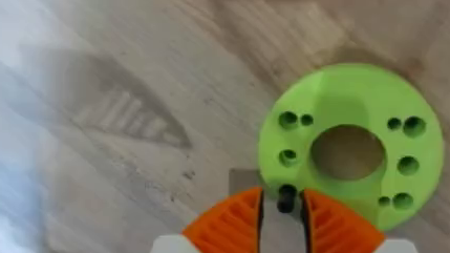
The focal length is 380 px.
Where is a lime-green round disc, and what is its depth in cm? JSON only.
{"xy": [350, 93], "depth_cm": 18.1}
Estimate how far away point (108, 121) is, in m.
0.223
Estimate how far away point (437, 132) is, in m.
0.169
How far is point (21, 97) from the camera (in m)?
0.227
